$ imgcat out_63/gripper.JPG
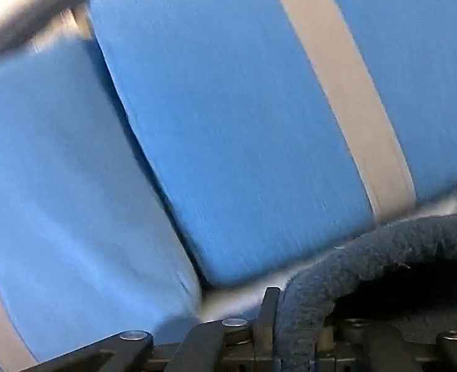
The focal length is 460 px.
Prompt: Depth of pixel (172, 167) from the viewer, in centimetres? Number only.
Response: 43.3

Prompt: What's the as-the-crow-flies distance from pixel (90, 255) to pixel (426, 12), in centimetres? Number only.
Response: 39.1

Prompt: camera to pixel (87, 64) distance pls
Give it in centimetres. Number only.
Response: 45.1

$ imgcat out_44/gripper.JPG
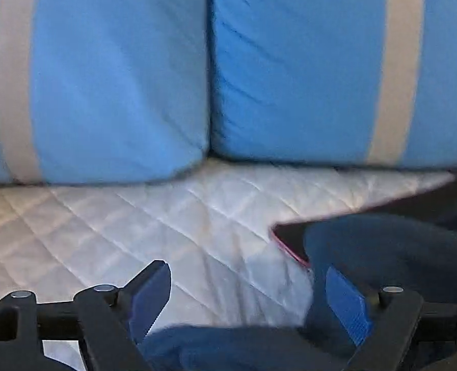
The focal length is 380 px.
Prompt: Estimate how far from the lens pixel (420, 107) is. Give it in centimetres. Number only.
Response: 38.2

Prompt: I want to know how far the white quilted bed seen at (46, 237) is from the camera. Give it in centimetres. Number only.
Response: 34.4

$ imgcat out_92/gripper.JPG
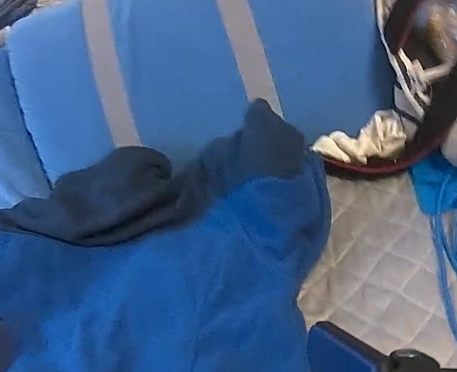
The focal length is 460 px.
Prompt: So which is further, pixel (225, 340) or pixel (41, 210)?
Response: pixel (41, 210)

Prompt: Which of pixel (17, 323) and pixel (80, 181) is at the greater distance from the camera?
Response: pixel (80, 181)

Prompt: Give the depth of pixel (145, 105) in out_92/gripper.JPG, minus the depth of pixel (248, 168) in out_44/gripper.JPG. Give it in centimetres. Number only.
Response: 28.5

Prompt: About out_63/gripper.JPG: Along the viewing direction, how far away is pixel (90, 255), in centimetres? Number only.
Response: 40.8

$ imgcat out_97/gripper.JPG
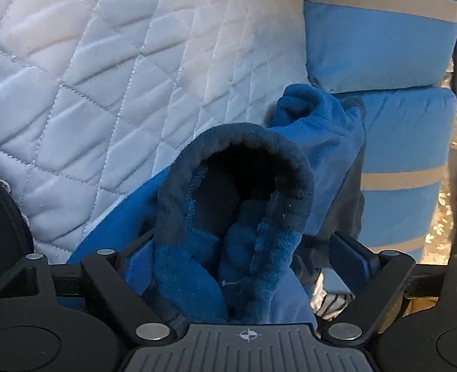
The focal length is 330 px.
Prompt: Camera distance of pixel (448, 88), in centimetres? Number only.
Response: 65.2

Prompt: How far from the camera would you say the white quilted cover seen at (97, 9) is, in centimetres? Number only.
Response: 15.9

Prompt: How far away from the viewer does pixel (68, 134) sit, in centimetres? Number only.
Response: 16.6

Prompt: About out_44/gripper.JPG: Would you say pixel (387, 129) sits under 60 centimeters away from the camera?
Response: Yes

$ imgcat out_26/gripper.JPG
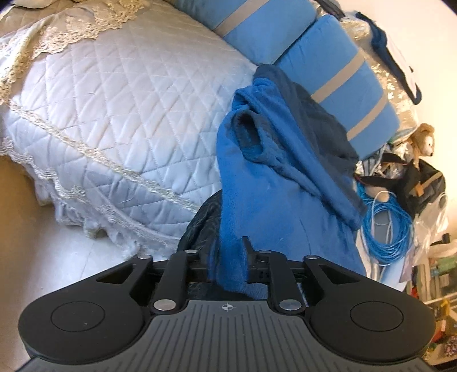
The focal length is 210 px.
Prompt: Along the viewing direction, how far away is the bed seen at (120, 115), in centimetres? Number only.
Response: 25.8

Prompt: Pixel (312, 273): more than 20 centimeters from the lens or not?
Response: No

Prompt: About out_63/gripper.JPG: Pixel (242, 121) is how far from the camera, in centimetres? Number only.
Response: 41.6

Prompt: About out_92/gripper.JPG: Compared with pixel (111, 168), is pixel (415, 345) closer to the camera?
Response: Yes

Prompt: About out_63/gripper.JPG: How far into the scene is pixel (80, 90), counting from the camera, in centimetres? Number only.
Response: 43.9

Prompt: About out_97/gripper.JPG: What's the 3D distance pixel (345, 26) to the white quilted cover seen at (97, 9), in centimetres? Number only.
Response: 49.9

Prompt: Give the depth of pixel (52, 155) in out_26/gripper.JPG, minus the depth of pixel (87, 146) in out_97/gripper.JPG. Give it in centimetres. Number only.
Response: 3.5

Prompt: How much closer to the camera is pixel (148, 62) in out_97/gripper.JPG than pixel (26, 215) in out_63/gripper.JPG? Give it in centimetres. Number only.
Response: 19.6

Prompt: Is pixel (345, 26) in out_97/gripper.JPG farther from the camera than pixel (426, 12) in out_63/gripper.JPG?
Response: Yes

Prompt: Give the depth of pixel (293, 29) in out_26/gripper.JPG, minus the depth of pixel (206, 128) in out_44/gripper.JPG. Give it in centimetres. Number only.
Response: 12.9

